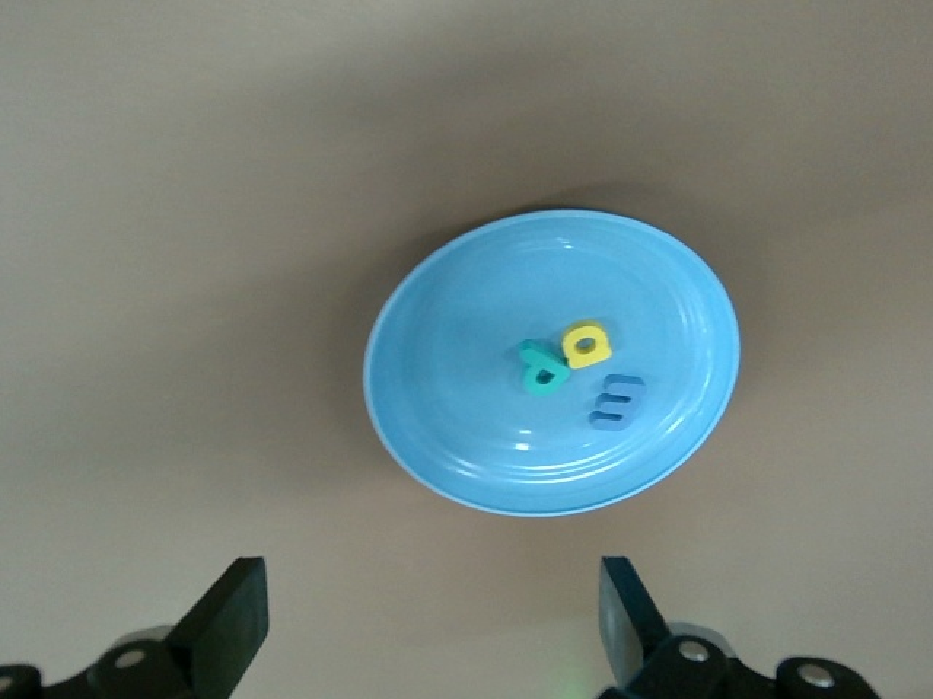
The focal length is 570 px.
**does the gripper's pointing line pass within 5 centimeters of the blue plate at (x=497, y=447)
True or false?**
true

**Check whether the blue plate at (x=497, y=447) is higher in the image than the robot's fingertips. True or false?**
true

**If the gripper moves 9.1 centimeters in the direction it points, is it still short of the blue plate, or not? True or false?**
true

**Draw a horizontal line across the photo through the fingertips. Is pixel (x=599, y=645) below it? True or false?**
true

